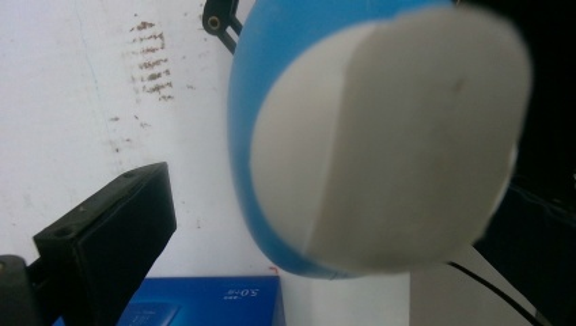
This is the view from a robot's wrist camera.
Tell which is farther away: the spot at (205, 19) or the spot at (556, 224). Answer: the spot at (205, 19)
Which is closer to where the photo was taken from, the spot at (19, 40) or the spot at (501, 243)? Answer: the spot at (501, 243)
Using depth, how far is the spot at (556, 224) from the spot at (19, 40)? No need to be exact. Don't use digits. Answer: four hundred four millimetres
